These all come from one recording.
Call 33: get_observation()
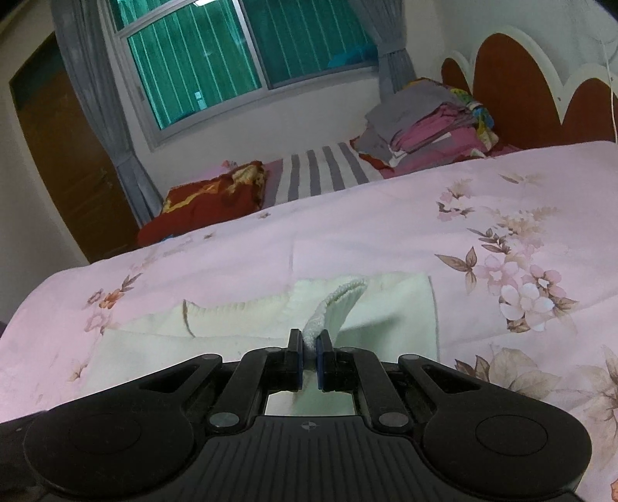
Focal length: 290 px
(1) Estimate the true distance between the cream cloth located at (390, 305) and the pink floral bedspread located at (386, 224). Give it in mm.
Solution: 146
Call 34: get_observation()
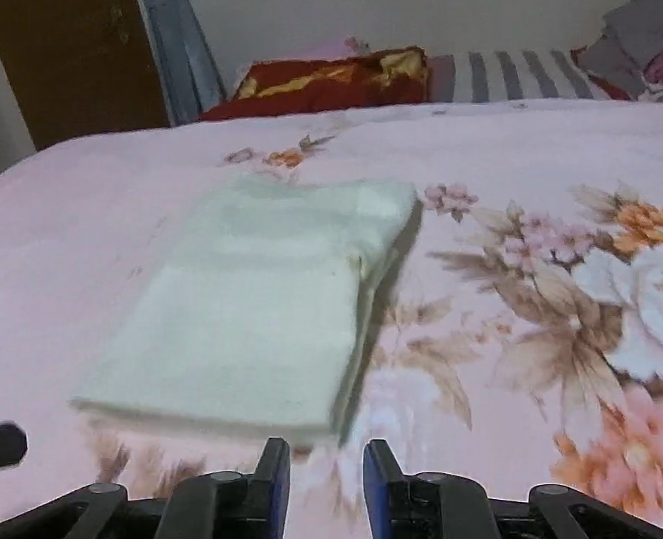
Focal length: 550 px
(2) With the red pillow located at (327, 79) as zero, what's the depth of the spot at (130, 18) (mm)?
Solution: 437
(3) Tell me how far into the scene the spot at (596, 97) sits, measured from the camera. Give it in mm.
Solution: 1337
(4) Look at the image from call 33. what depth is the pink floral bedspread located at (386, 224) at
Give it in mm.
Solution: 363
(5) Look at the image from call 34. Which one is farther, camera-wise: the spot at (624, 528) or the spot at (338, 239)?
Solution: spot at (338, 239)
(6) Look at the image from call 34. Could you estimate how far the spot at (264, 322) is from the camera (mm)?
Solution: 365
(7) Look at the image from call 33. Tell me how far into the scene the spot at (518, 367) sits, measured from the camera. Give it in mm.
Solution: 176
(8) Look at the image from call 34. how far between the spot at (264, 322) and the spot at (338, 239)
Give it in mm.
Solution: 104
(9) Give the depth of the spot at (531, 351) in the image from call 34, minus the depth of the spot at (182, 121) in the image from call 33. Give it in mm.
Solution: -1246
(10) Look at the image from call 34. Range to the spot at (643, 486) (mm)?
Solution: 212
